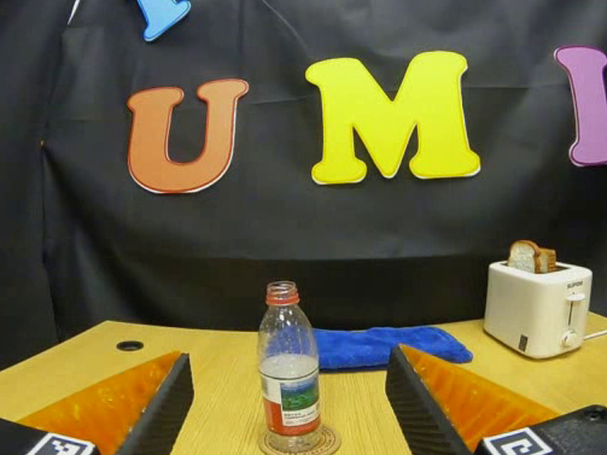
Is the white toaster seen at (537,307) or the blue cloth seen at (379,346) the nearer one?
white toaster
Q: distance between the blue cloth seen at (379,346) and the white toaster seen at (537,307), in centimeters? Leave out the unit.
26.3
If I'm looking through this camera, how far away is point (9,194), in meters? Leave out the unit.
0.714
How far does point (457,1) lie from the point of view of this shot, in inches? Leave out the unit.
26.4
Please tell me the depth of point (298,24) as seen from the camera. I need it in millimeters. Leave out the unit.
744
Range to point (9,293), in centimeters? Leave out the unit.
69.4
